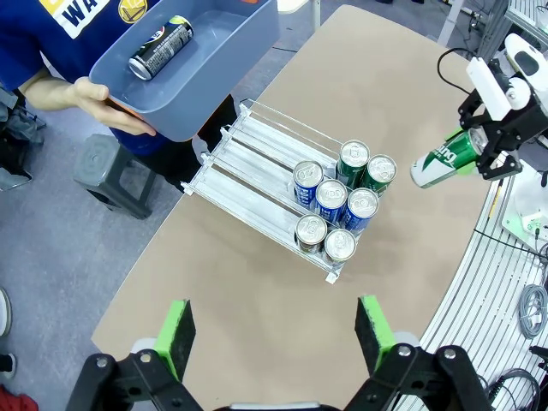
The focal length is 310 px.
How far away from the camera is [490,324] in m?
0.636

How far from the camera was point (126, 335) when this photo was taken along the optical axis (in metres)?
0.597

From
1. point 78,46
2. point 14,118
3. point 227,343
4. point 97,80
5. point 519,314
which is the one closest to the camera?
point 97,80

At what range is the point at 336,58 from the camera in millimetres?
745

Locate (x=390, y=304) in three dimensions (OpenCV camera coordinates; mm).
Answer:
(231, 194, 567)

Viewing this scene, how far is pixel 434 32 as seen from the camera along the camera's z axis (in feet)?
6.045

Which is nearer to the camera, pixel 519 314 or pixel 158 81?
pixel 158 81

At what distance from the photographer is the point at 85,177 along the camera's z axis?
4.186 ft

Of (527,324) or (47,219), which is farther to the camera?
(47,219)

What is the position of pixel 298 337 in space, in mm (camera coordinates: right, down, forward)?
(45, 256, 569)

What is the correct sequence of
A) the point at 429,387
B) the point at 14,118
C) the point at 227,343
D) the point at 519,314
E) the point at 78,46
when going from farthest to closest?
the point at 14,118, the point at 519,314, the point at 227,343, the point at 78,46, the point at 429,387

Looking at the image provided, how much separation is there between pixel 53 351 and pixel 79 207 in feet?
3.119

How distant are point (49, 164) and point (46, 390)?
5.201 feet

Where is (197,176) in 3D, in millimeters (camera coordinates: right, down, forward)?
(-175, -68, 673)

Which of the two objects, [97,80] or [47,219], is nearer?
[97,80]

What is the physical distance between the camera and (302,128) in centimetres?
69.2

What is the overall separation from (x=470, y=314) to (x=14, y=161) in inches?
100.80

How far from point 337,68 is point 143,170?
4.311ft

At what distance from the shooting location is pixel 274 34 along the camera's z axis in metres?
0.428

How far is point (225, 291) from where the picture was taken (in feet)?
1.995

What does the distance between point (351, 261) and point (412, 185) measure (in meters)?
0.217

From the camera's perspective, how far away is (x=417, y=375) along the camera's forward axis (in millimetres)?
85

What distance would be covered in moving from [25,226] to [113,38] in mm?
1996
